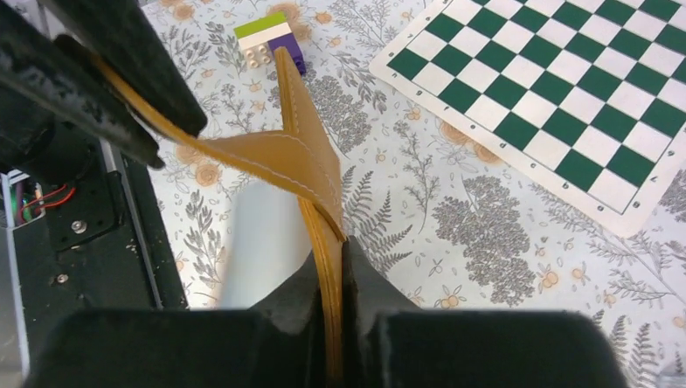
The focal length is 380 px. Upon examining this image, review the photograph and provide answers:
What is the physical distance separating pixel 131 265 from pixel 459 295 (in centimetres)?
32.9

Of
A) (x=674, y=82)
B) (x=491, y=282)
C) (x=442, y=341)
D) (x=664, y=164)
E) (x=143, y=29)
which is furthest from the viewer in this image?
(x=674, y=82)

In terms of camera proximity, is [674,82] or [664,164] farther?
[674,82]

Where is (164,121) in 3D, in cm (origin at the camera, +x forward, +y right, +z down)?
(7.4, -3.5, -1.4)

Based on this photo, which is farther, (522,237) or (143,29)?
(522,237)

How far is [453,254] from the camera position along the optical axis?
1.206ft

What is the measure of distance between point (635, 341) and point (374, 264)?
0.779 feet

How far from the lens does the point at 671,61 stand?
16.93 inches

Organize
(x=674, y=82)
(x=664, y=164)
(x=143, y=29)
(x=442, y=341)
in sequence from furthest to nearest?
(x=674, y=82)
(x=664, y=164)
(x=143, y=29)
(x=442, y=341)

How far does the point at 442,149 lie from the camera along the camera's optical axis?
41.1 cm

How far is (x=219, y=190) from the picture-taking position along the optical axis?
1.351ft

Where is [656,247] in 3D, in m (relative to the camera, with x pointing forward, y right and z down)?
(0.357, 0.298, 0.051)

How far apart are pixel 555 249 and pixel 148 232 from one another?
0.415m

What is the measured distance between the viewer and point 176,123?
0.077 meters

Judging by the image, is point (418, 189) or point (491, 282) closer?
point (491, 282)

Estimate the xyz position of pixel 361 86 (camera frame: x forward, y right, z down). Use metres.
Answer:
(0.451, 0.022, -0.127)

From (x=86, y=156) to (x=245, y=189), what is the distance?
18.2 centimetres

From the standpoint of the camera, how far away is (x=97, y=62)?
6.2 cm

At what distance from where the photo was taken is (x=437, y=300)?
0.353 meters

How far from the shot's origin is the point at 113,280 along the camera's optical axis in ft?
1.244

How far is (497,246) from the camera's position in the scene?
1.206ft

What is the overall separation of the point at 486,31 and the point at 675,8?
0.227 meters

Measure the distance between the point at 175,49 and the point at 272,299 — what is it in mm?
506
